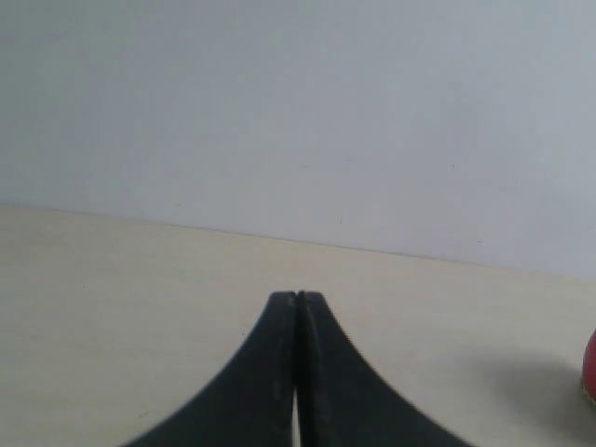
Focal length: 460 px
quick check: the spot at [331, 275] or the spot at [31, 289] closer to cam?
spot at [31, 289]
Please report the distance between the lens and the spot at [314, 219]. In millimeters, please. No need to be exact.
708
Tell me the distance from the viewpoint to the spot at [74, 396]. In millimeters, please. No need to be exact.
363
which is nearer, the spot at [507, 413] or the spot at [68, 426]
spot at [68, 426]
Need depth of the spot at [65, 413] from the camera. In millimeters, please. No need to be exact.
346
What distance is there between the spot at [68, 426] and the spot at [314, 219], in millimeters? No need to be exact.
441
